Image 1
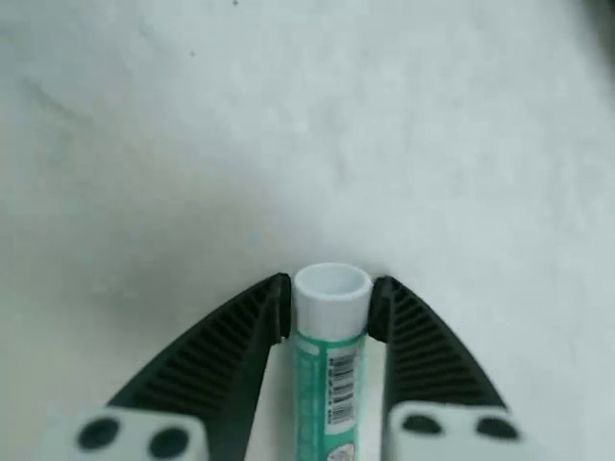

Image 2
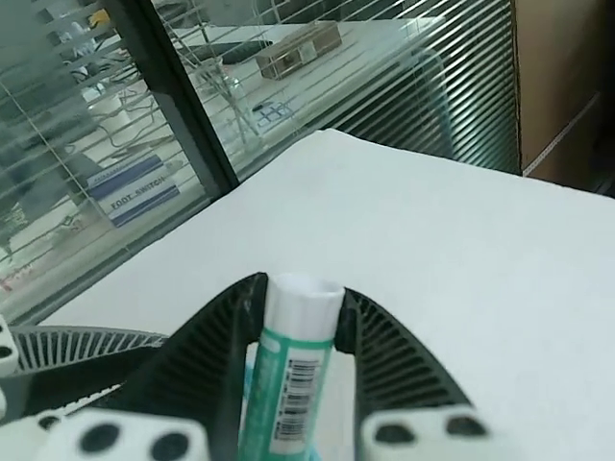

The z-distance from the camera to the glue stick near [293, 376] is 5 inches.
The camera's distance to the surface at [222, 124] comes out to 27 inches.
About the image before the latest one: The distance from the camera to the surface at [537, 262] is 5 inches.
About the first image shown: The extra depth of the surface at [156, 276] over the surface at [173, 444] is 2 inches.
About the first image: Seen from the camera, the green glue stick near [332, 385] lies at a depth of 5 inches.
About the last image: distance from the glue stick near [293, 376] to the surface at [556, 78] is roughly 47 inches
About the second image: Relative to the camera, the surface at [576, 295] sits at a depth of 14 inches.
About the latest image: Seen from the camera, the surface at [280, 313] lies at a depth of 5 inches.
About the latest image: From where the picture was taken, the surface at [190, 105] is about 24 inches away.
